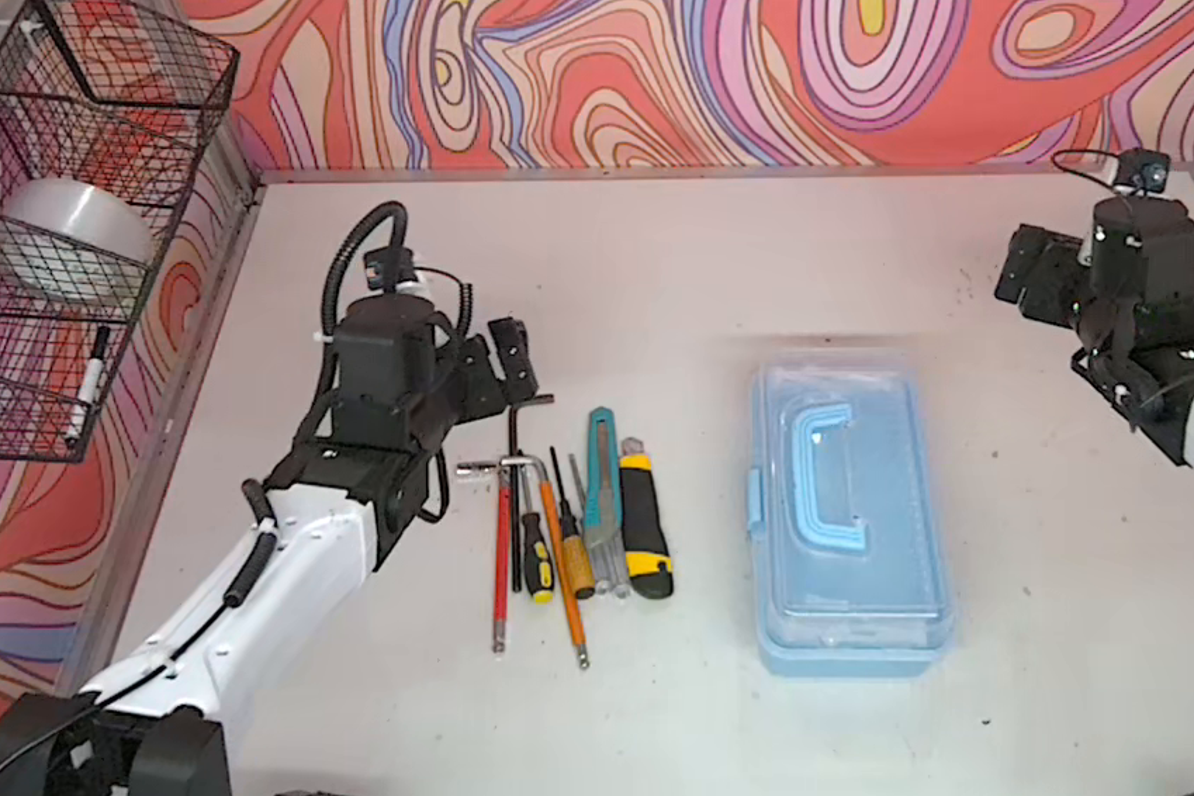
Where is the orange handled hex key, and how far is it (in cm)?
(542, 480), 97.1 cm
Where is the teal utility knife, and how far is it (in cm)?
(604, 449), 98.4 cm
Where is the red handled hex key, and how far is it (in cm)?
(502, 516), 94.1 cm
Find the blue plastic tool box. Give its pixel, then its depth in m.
(847, 533), 0.811 m
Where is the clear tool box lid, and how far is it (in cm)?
(845, 519), 81.5 cm
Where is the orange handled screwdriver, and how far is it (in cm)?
(580, 547), 90.7 cm
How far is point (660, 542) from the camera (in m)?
0.929
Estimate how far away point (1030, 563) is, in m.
0.944
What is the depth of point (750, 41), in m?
1.155
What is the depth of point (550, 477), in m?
0.972
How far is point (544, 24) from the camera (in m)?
1.133
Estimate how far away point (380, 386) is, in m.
0.657
